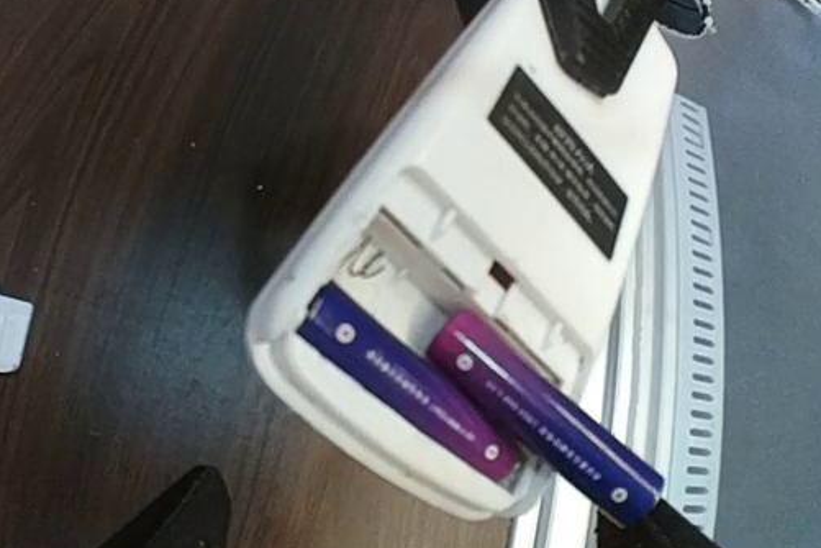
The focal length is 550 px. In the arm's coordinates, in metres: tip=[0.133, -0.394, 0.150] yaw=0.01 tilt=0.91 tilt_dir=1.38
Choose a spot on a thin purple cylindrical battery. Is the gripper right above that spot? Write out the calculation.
Thin purple cylindrical battery: at (338, 328)
Going straight down, the gripper lands at: (411, 500)
Gap right in the image ≈ -0.019 m
Gap up in the image ≈ 0.023 m
Image right, in the arm's axes = (cos(yaw), sin(yaw)) = (cos(0.01), sin(0.01)) = (1.000, 0.010)
Image up, in the arm's axes = (-sin(yaw), cos(yaw)) = (-0.010, 1.000)
Move = gap right × image right + gap up × image up = -0.019 × (1.000, 0.010) + 0.023 × (-0.010, 1.000) = (-0.019, 0.023) m
Goal = tip + move = (0.133, -0.394) + (-0.019, 0.023) = (0.114, -0.371) m
Distance to move = √((-0.019)² + 0.023²) = 0.030 m
Lined up (within 0.02 m)? 0.030 ≥ 0.02, so no
